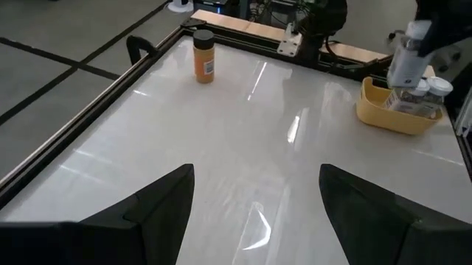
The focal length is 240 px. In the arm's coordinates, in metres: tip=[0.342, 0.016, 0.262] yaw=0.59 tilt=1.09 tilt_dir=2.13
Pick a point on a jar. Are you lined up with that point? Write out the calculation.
Jar: at (405, 66)
Going straight down, the gripper lands: below the image
Error right in the image ≈ 0.279 m
Error up in the image ≈ 0.296 m
Image right, in the arm's axes = (cos(yaw), sin(yaw)) = (cos(0.59), sin(0.59)) = (0.831, 0.556)
Image up, in the arm's axes = (-sin(yaw), cos(yaw)) = (-0.556, 0.831)
Move = error right * image right + error up * image up = 0.279 * (0.831, 0.556) + 0.296 * (-0.556, 0.831) = (0.067, 0.401) m
Target = tip + move = (0.342, 0.016) + (0.067, 0.401) = (0.409, 0.417) m
Distance to move = sqrt(0.067^2 + 0.401^2) = 0.407 m
Lined up (within 0.02 m)? 0.407 >= 0.02, so no
